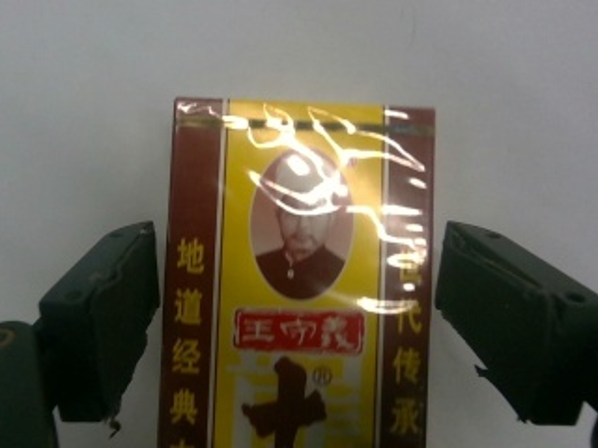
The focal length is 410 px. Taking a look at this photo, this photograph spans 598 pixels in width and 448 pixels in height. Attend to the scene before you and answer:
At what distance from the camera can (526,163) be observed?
0.12 metres

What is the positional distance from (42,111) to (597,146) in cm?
15.8

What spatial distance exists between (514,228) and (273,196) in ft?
0.25

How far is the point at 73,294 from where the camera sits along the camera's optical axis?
6.1cm

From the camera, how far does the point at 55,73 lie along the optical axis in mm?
110

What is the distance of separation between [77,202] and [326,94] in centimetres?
7.7

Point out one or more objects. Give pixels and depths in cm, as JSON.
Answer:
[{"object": "yellow-and-maroon box", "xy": [298, 280], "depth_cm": 8.0}]

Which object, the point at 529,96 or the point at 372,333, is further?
the point at 529,96

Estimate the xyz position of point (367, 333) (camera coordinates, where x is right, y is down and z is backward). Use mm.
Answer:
(13, 21, -80)

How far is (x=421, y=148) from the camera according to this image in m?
0.08

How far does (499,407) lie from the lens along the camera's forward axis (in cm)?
11.8

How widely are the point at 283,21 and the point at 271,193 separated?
0.209 feet

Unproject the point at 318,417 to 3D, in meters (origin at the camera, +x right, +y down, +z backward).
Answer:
(0.004, 0.037, -0.079)

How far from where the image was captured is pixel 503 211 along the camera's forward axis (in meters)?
0.12

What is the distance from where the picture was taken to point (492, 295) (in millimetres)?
77

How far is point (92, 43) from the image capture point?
4.39 inches

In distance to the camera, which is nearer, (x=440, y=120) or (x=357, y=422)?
(x=357, y=422)
